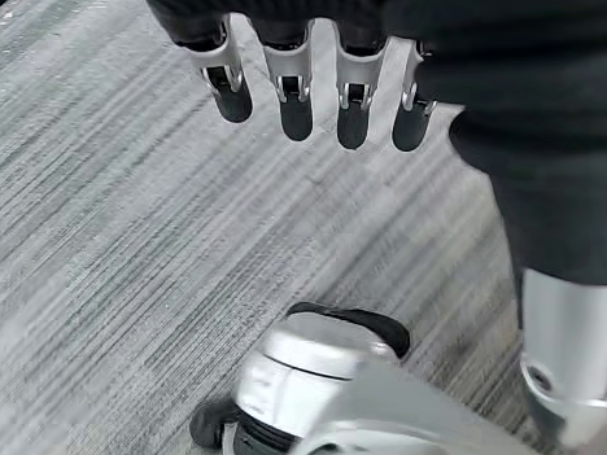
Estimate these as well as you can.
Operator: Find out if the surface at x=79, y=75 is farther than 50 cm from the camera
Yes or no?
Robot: Yes
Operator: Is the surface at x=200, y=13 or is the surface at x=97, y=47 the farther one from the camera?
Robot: The surface at x=97, y=47
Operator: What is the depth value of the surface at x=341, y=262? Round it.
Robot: 61 cm
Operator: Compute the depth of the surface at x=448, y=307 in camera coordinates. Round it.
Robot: 60 cm
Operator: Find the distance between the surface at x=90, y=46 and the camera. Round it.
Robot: 65 cm
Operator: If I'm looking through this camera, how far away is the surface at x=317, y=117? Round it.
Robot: 65 cm
